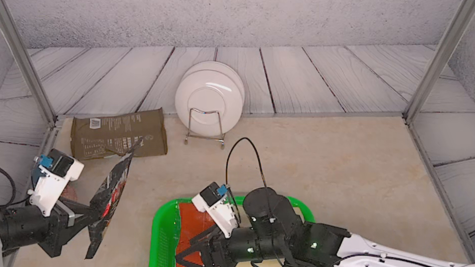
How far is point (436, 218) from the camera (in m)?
0.999
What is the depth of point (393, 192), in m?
1.054
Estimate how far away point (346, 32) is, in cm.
104.4
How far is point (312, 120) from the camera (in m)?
1.217
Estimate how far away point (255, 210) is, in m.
0.568
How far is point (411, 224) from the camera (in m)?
0.985
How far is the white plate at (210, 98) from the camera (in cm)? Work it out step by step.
Actual size ≈ 20.5 cm
Edges: (175, 90), (244, 106)
Apparent size = sqrt((244 - 175)^2 + (106 - 90)^2) = 71 px
Focal length ≈ 380 px
Distance = focal length * actual size / apparent size = 380 * 20.5 / 71 = 109.7 cm
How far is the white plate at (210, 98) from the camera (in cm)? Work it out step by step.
Actual size ≈ 21.9 cm
Edges: (201, 135), (218, 61)
Apparent size = sqrt((218 - 201)^2 + (135 - 61)^2) = 76 px
Distance = focal length * actual size / apparent size = 380 * 21.9 / 76 = 109.5 cm
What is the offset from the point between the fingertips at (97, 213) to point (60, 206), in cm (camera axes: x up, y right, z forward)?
2.5, -3.2, -8.3
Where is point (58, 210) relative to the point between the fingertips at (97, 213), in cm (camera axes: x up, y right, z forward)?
2.1, -2.8, -9.7
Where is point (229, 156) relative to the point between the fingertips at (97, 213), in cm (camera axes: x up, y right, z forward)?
9.7, 22.3, -0.7
